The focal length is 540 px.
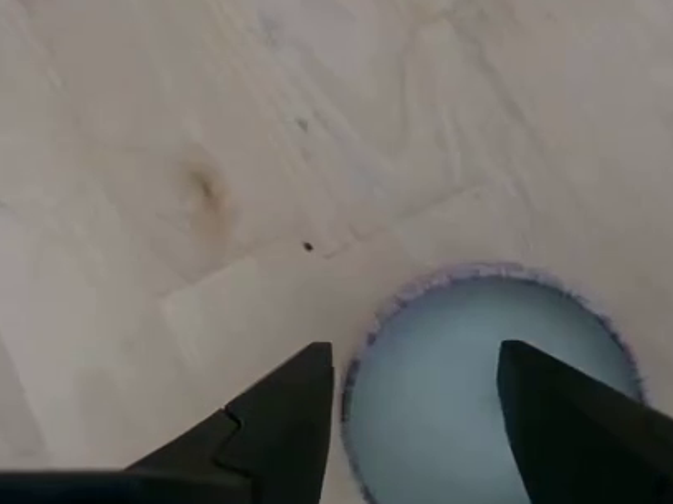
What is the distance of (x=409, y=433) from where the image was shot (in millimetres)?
134

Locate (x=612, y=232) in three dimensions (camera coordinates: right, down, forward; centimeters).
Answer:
(6.9, -0.5, 13.0)

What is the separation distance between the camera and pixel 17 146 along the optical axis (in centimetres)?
16.4

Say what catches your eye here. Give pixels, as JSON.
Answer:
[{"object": "small round bowl", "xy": [493, 407]}]

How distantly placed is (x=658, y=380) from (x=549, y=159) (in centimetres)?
6.1

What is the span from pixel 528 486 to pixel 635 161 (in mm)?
87

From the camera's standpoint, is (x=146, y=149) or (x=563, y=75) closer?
(x=563, y=75)

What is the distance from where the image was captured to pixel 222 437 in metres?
0.066

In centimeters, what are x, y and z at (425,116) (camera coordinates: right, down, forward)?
(2.4, -3.6, 14.1)

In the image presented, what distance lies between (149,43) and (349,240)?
82mm

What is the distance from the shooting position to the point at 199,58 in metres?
0.155

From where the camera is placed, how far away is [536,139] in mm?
135

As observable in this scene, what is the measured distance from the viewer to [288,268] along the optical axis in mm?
145

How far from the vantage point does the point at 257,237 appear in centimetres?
14.8

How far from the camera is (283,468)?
0.067 m

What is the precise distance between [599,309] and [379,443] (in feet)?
0.213

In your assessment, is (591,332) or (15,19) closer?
(591,332)
